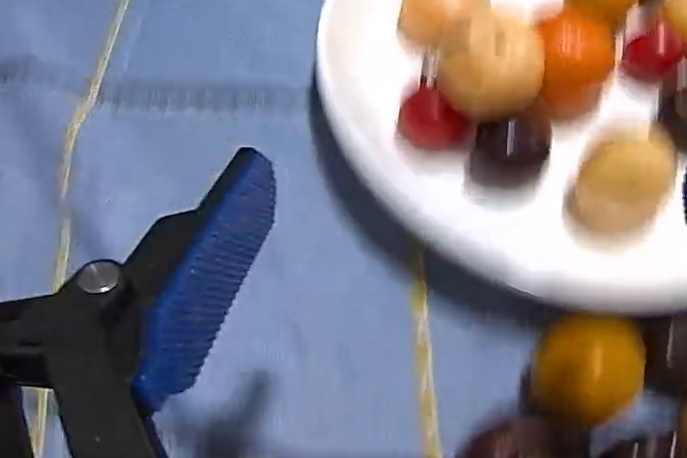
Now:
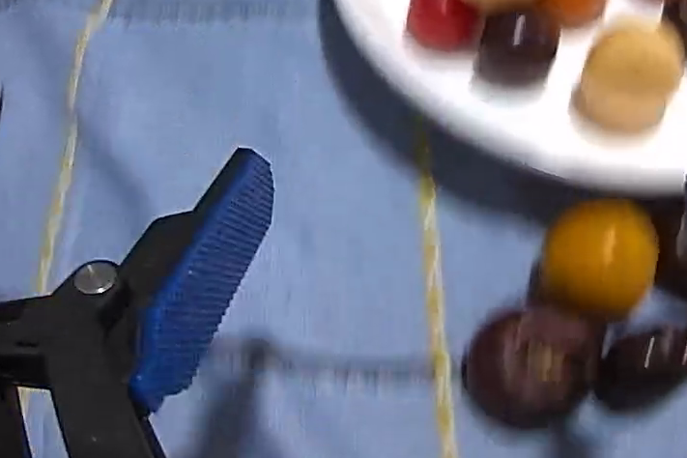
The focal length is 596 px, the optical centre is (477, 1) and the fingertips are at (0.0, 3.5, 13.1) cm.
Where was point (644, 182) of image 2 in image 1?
[634, 297]
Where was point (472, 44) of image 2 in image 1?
[463, 146]
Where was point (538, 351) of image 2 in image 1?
out of view
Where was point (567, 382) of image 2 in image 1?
out of view
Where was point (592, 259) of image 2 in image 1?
[581, 369]
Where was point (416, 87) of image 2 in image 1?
[403, 202]
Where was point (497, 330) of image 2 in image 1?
[487, 440]
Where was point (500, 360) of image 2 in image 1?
out of view
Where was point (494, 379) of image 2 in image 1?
out of view
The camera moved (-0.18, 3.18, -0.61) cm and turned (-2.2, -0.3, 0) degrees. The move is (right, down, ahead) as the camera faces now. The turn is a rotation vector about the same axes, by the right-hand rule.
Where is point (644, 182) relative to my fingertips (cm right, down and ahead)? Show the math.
Same point in image 1: (634, 297)
Lens distortion: too large to triangulate
Depth by eye ≈ 18.1 cm
Right of the camera ≈ 5.4 cm
Down from the camera ≈ 5.8 cm
From the fingertips = (right, down, depth) − fingertips = (5.4, 5.8, 18.1) − (0.0, 3.5, 13.1) = (5.4, 2.3, 5.0) cm
Between the fingers? no
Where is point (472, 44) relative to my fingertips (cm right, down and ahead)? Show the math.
Same point in image 1: (463, 146)
Lens distortion: small
Without the rotation = (463, 146) rotated by (2.2, 0.3, 0) degrees = (466, 122)
Shift in y = 122 − 44 = 78 px
Pixels from centre = 122 − 1 = 121 px
Depth = (focal length × move down − pixels from centre × move ahead) / shift = (596 × 3.18 − 121 × (-0.61)) / 78 = (1895.28 − (-73.81)) / 78 = 1969.09 / 78 = 25.2 cm
Right of the camera = (x − centre x) × depth / focal length = (472 − 477) × 25.2 / 596 = -0.2 cm
Down from the camera = (y − centre y) × depth / focal length = (44 − 1) × 25.2 / 596 = 1.8 cm
From the fingertips = (right, down, depth) − fingertips = (-0.2, 1.8, 25.2) − (0.0, 3.5, 13.1) = (-0.2, -1.7, 12.1) cm
Between the fingers? no
